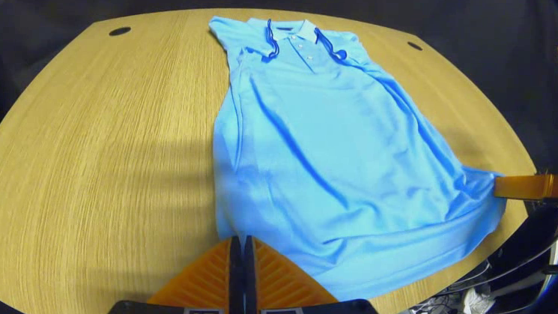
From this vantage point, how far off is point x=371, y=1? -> About 55.4 cm.
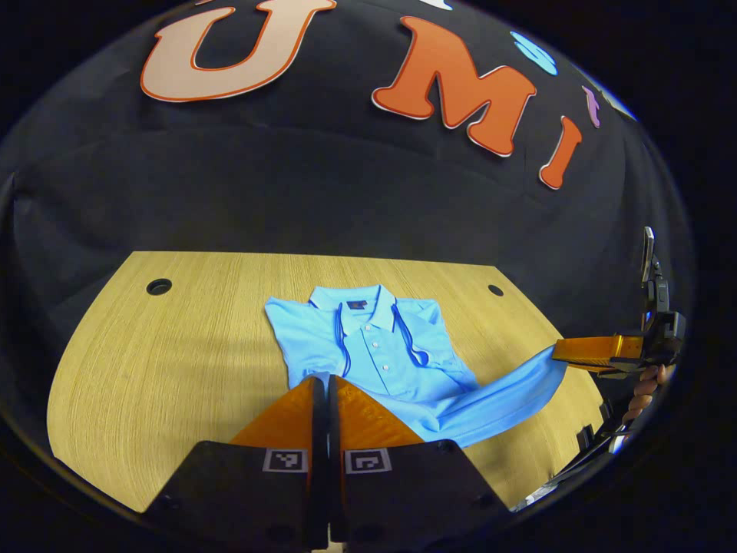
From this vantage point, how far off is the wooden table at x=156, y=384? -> About 21.4 cm.
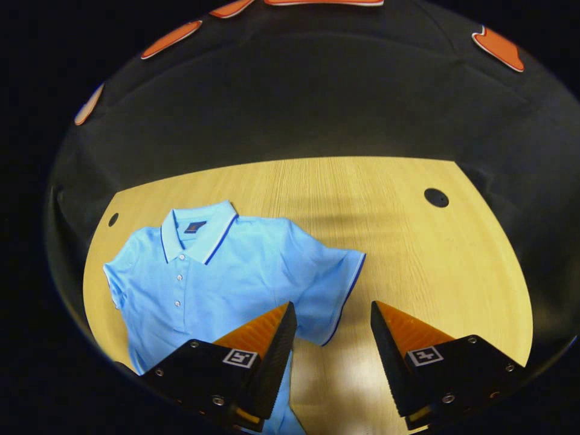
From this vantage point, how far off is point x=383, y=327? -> About 8.8 cm.
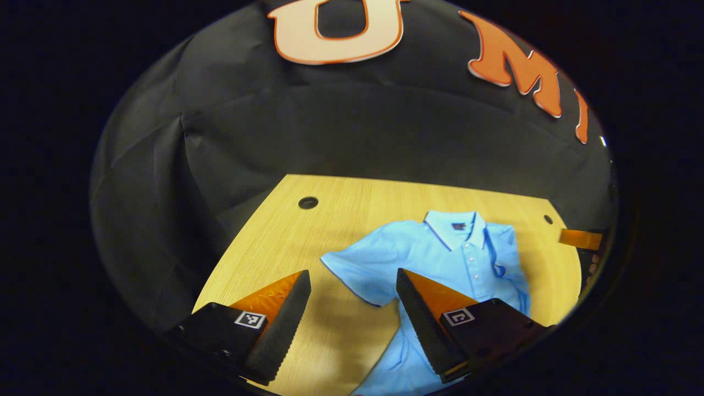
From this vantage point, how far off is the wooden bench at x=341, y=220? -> About 40.8 cm.
